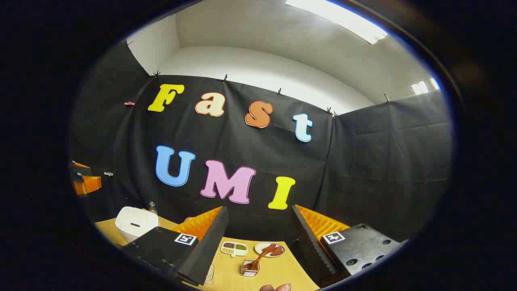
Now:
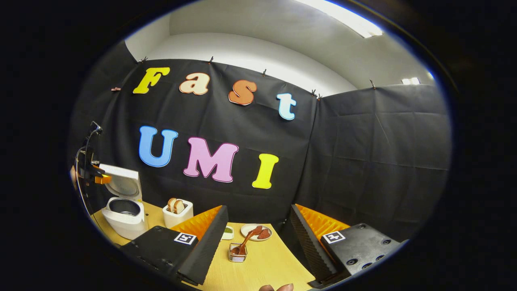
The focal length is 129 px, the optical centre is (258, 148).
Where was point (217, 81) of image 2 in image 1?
[232, 101]
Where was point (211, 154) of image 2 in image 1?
[229, 177]
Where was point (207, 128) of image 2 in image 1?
[224, 151]
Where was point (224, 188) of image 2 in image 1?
[240, 208]
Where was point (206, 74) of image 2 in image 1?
[221, 94]
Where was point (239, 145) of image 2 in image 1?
[256, 169]
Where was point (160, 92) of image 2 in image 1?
[176, 111]
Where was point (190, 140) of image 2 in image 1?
[208, 162]
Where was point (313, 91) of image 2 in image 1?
[329, 109]
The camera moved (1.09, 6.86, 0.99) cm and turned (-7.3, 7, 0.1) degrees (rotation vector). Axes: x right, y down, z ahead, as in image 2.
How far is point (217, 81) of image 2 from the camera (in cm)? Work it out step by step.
Match in image 1: (232, 101)
Lens distortion: too large to triangulate
Depth by eye ≈ 86.3 cm
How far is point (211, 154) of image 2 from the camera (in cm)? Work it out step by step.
Match in image 1: (229, 177)
Lens distortion: small
Without the rotation = (229, 177) rotated by (7.3, -7, -0.1) degrees = (213, 161)
Shift in y = 161 - 154 = 7 px, too small to triangulate
Depth by eye ≈ 83.4 cm
